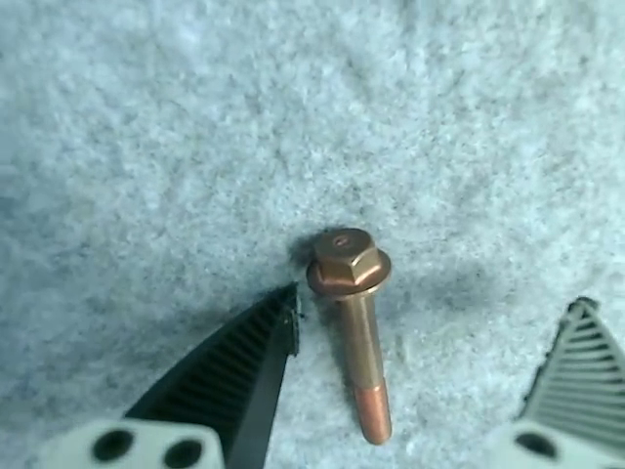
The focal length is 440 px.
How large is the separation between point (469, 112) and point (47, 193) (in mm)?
98

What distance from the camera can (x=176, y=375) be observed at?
0.092 metres

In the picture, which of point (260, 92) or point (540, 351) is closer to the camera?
point (260, 92)

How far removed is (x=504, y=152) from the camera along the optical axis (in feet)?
0.380

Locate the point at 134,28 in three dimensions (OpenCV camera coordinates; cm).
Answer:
(-3.5, -4.0, 8.6)

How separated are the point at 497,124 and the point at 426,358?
0.072 metres

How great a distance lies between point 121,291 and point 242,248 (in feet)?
0.099

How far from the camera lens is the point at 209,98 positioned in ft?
0.308

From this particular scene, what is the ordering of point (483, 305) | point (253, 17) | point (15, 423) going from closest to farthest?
point (253, 17) < point (15, 423) < point (483, 305)

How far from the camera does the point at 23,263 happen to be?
0.321 ft

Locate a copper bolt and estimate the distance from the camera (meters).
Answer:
(360, 331), 0.113 meters

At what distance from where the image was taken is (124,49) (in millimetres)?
87

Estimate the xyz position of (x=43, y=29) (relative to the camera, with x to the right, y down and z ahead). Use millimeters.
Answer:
(-51, -38, 83)

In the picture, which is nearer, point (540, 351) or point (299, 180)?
point (299, 180)

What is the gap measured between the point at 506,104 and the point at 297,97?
2.10 inches

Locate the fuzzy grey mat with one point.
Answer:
[194,117]

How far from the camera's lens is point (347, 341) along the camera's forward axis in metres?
0.118

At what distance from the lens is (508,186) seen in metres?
0.120

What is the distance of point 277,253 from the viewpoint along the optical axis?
111 mm
